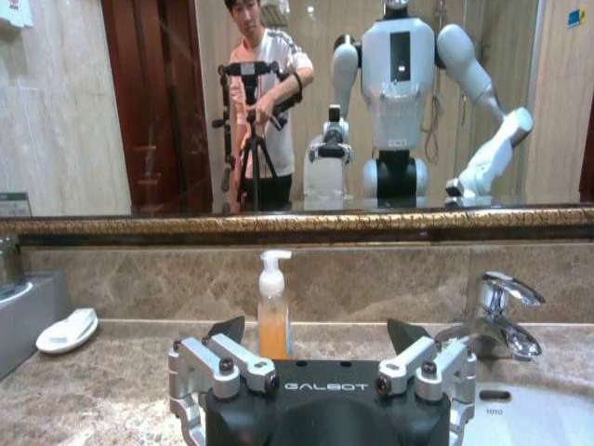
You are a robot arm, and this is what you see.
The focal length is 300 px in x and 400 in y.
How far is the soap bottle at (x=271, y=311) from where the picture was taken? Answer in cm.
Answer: 48.2 centimetres.
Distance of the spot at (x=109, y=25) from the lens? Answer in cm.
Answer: 112.6 centimetres.
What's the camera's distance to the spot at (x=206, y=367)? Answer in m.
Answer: 0.129 metres.
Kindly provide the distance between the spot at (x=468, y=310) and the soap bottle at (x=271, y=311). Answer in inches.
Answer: 14.8 inches.
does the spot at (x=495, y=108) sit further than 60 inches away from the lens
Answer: No.
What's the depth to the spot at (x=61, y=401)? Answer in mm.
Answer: 472 millimetres.
